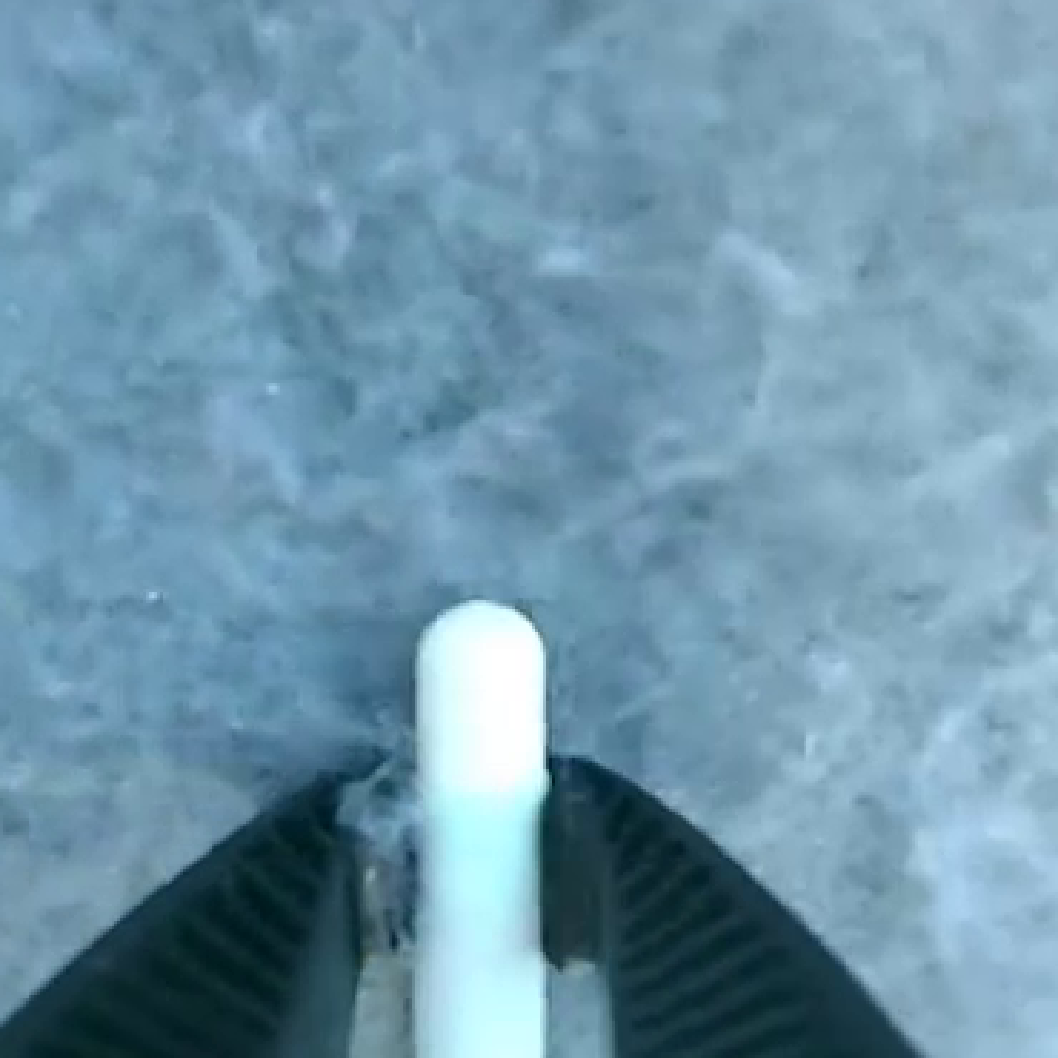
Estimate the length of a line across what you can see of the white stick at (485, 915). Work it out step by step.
Real span ≈ 1.2 cm
Edge pixels: (418, 915), (539, 915)
Span in the image = 539 − 418 = 121 px
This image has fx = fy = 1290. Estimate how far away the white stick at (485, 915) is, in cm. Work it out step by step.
Distance = focal length × real span ÷ span in the image = 1290 × 1.2 ÷ 121 = 12.8 cm
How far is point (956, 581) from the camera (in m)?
0.13
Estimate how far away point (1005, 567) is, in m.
0.13
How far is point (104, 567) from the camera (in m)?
0.13
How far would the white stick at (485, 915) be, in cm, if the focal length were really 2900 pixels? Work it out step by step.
Distance = focal length × real span ÷ span in the image = 2900 × 1.2 ÷ 121 = 28.8 cm
